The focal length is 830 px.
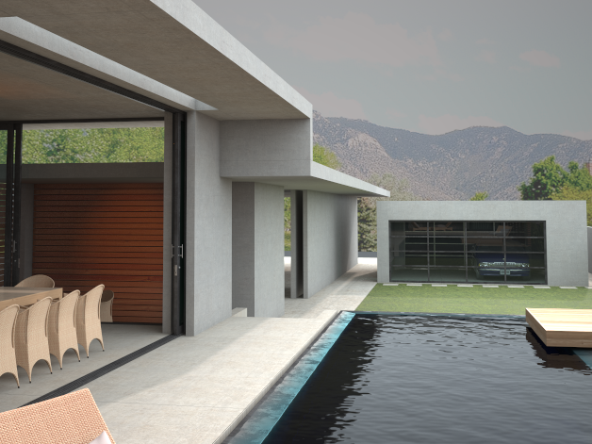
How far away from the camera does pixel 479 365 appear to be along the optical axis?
10110 mm

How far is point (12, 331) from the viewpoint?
28.7 ft

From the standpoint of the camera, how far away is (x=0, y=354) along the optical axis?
8174 mm

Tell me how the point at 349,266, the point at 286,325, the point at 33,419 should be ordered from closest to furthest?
the point at 33,419 → the point at 286,325 → the point at 349,266

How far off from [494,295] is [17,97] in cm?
1724

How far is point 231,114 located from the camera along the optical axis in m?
12.7

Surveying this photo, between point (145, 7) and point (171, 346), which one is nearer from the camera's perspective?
point (145, 7)

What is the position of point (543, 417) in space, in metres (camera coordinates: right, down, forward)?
(2.18, 1.71, 7.67)

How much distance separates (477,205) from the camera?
92.8ft

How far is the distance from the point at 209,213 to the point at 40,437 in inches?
392

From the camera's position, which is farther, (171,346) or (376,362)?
(171,346)

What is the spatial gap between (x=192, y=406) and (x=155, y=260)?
9.26m

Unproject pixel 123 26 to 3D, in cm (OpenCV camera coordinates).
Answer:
(-136, -154, 644)

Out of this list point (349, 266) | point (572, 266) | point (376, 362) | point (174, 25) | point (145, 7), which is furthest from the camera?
point (349, 266)

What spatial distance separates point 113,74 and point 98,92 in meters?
1.36

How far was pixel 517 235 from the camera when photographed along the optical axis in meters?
28.2

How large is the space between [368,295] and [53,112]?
547 inches

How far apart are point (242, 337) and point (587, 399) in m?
5.09

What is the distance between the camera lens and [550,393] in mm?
8622

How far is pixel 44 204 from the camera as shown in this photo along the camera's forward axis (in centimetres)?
1727

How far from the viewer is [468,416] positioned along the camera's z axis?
767cm

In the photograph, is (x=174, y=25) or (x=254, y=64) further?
(x=254, y=64)

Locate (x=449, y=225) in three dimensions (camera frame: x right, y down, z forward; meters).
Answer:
(5.17, 0.10, 28.58)
